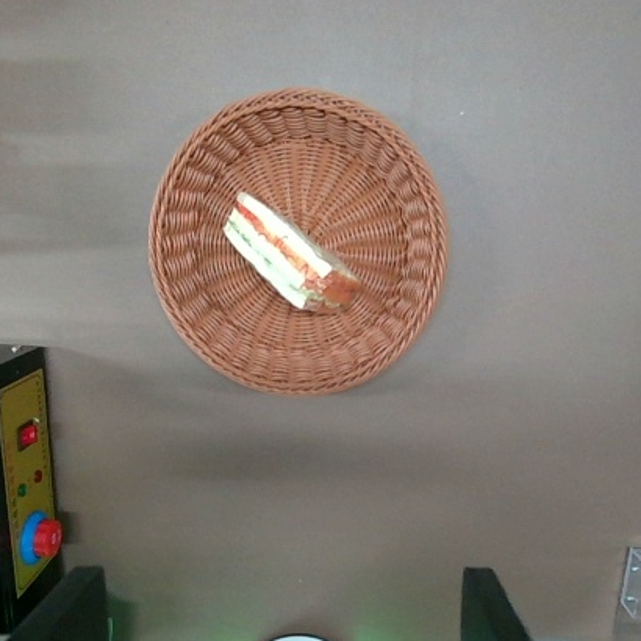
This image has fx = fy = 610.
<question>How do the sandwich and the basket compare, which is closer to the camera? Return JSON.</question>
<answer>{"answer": "sandwich"}</answer>
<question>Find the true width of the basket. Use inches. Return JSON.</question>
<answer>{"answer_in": 11.4}</answer>
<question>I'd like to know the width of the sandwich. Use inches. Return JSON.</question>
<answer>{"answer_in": 2.2}</answer>
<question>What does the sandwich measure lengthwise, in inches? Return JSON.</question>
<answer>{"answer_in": 5.6}</answer>
